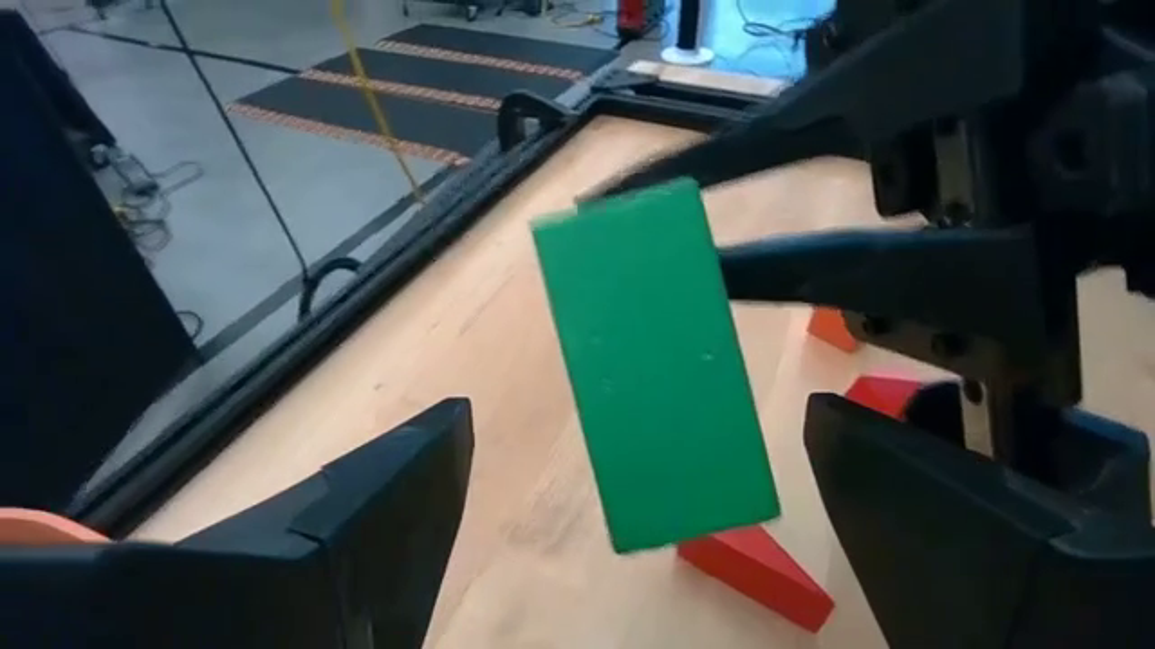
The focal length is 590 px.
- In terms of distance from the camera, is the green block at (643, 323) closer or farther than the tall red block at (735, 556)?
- closer
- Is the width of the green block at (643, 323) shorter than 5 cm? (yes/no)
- yes
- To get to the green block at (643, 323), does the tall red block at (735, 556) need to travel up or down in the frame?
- up
